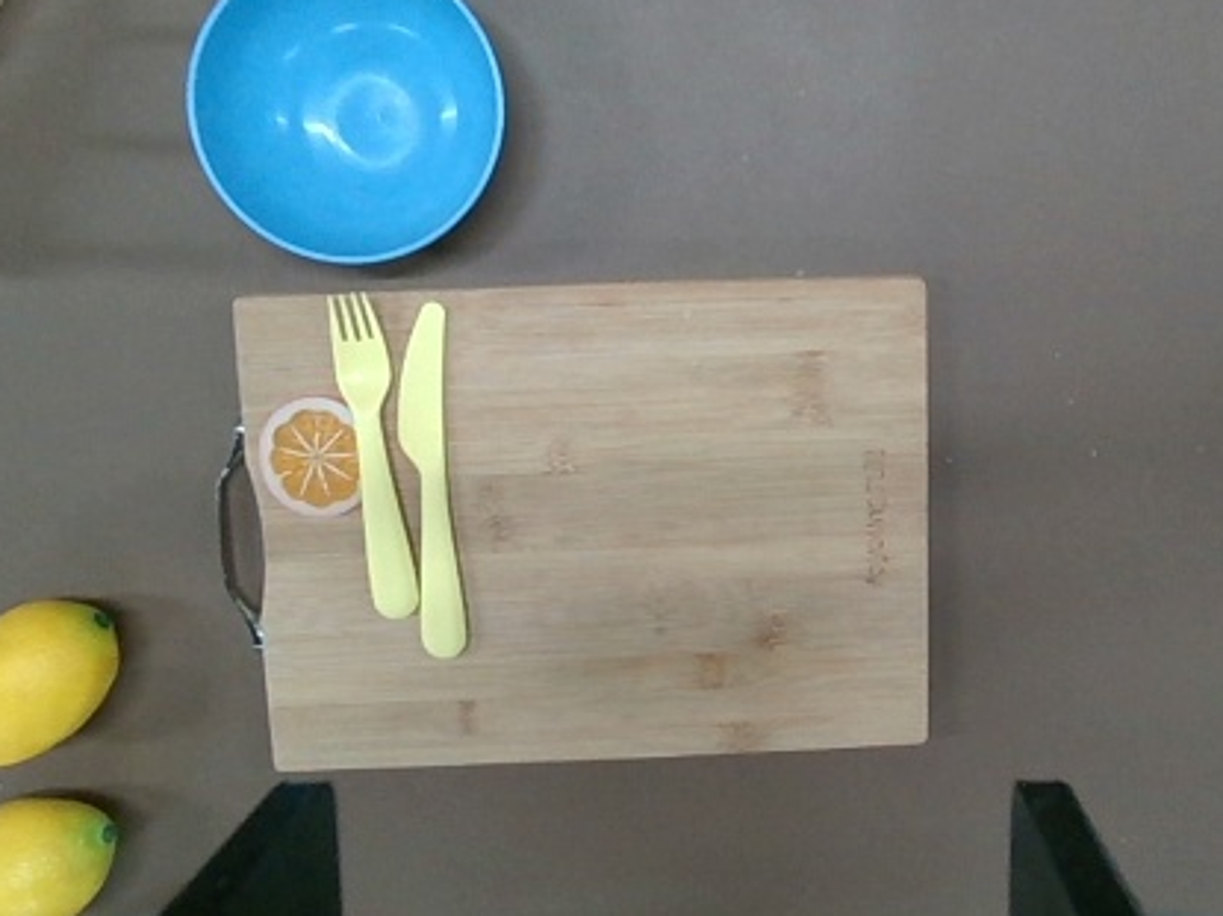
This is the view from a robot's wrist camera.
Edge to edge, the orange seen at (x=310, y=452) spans 47 mm.
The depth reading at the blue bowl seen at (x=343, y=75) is 522 mm.
